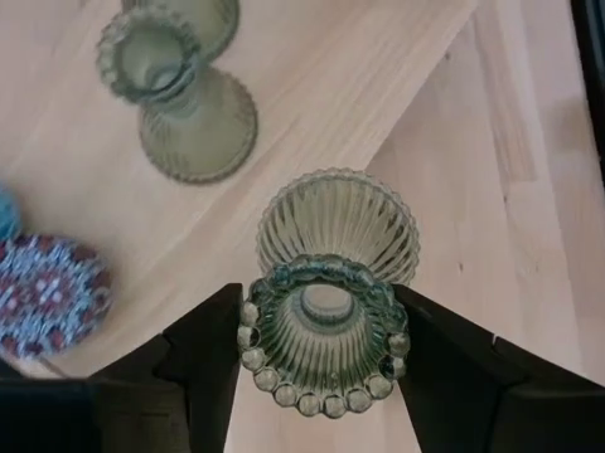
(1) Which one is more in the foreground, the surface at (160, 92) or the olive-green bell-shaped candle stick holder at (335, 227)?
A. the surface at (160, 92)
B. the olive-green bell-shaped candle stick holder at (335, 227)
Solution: B
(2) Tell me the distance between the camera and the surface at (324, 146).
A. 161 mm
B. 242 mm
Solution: B
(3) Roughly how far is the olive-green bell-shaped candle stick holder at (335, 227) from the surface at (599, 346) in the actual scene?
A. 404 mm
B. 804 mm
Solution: A
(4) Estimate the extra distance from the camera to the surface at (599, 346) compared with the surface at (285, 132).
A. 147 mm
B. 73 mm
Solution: A
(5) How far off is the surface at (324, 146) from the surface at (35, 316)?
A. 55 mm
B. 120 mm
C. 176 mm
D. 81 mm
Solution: C
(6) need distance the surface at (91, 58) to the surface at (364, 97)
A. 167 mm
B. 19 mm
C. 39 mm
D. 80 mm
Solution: A
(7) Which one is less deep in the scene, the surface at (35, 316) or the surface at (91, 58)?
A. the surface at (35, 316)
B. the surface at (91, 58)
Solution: A
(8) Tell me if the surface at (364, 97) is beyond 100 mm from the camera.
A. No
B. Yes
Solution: B
